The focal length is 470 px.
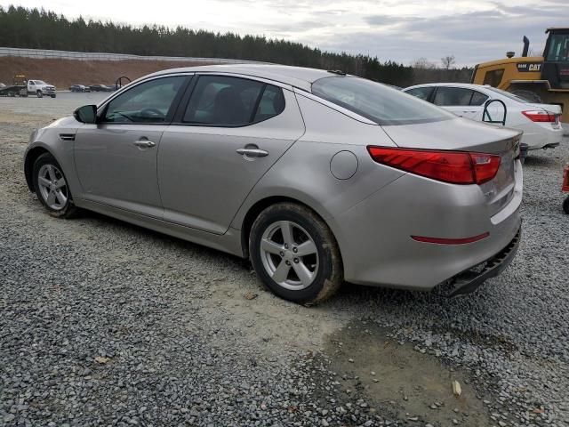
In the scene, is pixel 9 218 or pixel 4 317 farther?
pixel 9 218

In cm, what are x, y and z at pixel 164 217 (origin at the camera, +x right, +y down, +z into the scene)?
(-102, 3, 396)

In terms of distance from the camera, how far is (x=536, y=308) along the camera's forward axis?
131 inches

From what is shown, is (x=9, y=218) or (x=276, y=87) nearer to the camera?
(x=276, y=87)

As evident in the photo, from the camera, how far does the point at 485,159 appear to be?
9.04 ft

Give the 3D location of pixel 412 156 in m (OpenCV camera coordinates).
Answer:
(0.73, -0.33, 2.66)

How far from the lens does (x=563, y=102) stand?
14414 millimetres

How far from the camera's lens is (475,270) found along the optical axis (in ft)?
9.27

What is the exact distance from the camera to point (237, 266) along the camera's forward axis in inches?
156

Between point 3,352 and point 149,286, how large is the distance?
3.56 feet

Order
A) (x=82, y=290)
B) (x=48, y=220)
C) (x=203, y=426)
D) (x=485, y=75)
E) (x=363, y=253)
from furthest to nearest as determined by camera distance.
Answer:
(x=485, y=75)
(x=48, y=220)
(x=82, y=290)
(x=363, y=253)
(x=203, y=426)

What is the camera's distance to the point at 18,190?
20.3 feet

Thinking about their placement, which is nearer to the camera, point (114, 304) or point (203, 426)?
point (203, 426)

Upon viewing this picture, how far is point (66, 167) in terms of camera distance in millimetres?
4746

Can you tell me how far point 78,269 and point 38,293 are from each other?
454mm

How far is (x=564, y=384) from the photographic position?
251 centimetres

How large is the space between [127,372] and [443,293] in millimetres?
2314

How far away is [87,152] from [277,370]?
303 cm

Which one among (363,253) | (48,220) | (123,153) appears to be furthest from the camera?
(48,220)

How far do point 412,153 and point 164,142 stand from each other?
209 centimetres

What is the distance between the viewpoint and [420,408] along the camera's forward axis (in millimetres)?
2311

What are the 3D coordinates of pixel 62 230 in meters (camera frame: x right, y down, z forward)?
(-2.21, 0.17, 4.66)

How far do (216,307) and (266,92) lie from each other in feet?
5.21
